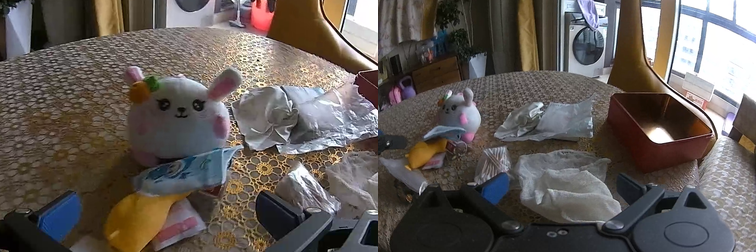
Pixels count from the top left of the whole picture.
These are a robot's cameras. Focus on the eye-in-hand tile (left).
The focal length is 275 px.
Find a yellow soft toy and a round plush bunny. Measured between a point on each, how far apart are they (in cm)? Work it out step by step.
Yellow soft toy: pixel (142, 220), depth ~ 21.3 cm
Round plush bunny: pixel (177, 118), depth ~ 26.2 cm
Gap across the image ~ 8.9 cm
Depth gap = 26.2 - 21.3 = 4.9 cm
Total distance = sqrt(gap across the image**2 + depth gap**2) = sqrt(8.9**2 + 4.9**2) = 10.2 cm
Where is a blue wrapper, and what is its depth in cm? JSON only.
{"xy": [186, 173], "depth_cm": 21.8}
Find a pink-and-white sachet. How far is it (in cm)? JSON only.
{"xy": [179, 228], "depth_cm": 23.5}
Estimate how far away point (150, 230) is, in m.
0.22
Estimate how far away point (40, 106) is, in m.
0.39
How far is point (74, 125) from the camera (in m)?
0.36
